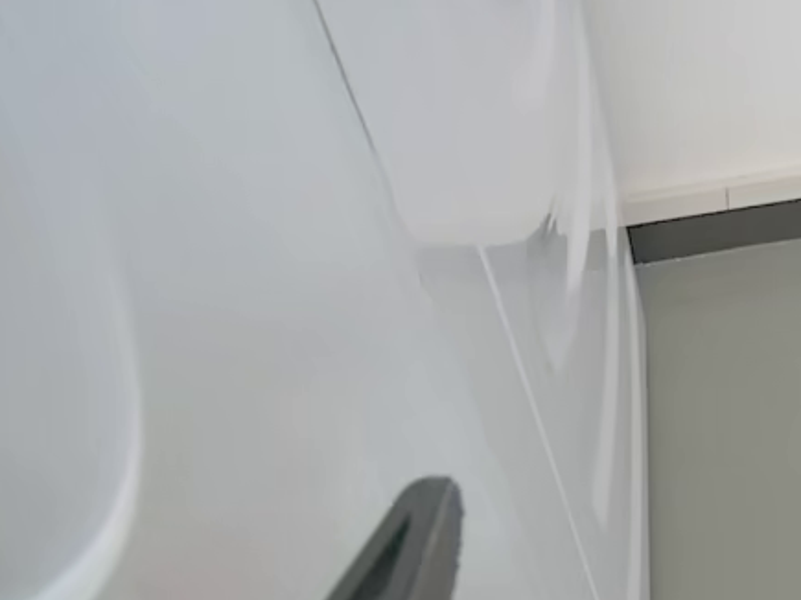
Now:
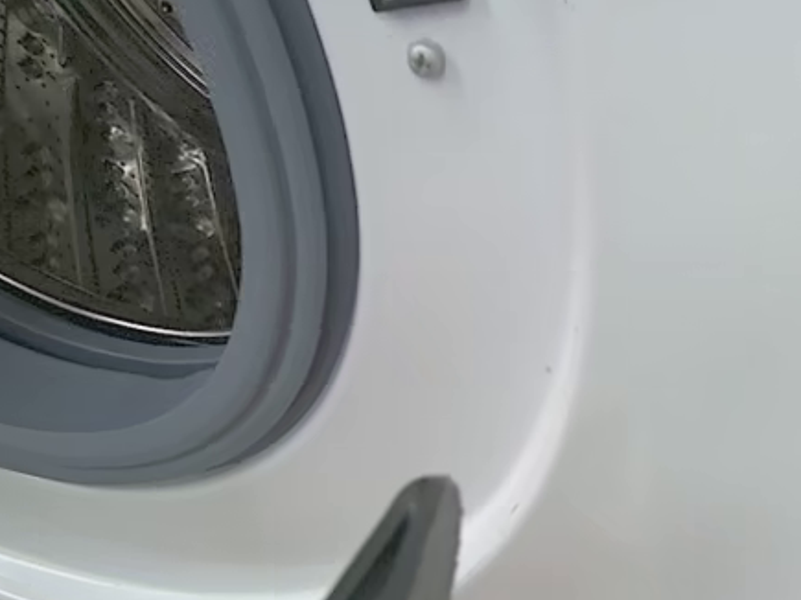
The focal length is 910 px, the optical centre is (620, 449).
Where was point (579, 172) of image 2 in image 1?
[61, 143]
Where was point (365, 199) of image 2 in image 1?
out of view
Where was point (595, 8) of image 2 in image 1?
out of view
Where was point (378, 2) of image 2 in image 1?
out of view
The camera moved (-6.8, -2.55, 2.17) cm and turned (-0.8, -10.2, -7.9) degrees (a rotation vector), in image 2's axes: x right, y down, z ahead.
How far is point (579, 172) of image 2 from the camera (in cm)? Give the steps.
In image 1: (61, 143)
Lens distortion: small
Without the rotation = (61, 143) rotated by (0.8, 10.2, 7.9) degrees = (304, 97)
Shift in x = 304 - 579 = -275 px
Pixels from centre = 304 - 620 = -316 px
Depth = (focal length * move right - pixels from centre * move ahead) / shift = (910 * (-6.8) - (-316) * 2.17) / (-275) = (-6188 - (-685.72)) / (-275) = -5502.28 / (-275) = 20.0 cm
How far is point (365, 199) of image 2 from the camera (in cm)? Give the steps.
In image 1: out of view, so can't triangulate
Depth ≈ 23.8 cm
